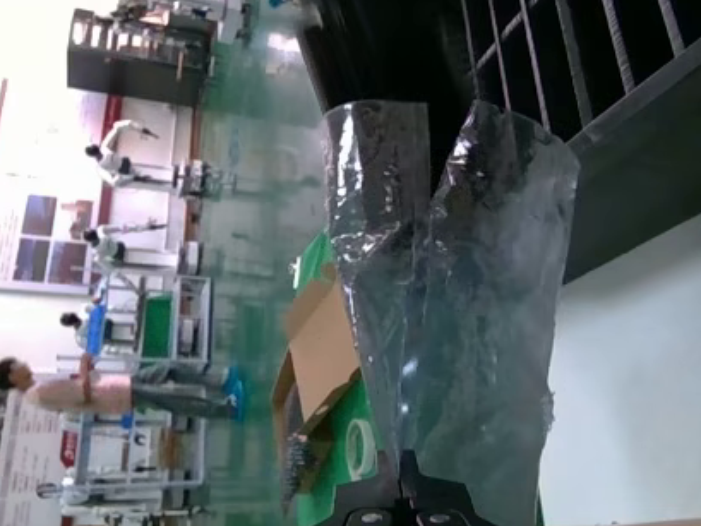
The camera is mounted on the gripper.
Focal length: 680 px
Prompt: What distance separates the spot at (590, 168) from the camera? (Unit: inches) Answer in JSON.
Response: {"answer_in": 16.3}

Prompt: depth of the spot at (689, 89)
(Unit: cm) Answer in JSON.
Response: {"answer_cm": 33.8}

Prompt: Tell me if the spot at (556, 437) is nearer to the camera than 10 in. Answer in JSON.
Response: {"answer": false}

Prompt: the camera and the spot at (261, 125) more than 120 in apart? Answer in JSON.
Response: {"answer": true}

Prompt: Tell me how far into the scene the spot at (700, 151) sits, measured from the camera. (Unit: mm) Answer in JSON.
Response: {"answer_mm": 403}

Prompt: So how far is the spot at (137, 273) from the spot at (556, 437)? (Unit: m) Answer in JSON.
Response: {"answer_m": 7.003}

